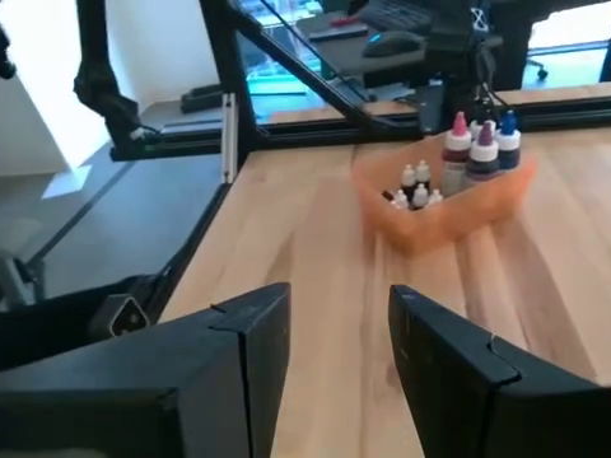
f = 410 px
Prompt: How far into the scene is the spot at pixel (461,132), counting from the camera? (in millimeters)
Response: 460

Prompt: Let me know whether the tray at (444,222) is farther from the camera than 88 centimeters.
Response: no

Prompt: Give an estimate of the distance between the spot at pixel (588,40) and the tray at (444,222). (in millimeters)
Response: 3457

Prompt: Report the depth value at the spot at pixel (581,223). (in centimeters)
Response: 45.8

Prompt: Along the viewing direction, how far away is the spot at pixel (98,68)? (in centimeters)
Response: 65.6

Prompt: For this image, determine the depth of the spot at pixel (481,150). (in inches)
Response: 17.5

